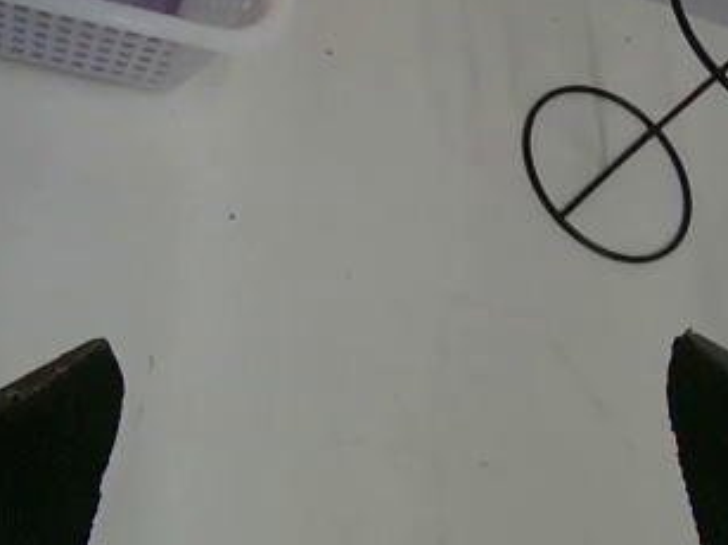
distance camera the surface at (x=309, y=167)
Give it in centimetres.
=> Roughly 55.9cm.
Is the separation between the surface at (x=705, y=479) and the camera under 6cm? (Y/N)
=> N.
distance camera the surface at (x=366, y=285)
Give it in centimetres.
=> I'd say 54.2cm.
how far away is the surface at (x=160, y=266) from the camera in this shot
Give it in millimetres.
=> The surface at (x=160, y=266) sits about 496mm away.
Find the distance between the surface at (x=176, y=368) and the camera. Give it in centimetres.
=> It's about 47.7cm away.
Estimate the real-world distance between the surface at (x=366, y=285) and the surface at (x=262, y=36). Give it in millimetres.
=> Estimated: 160mm.
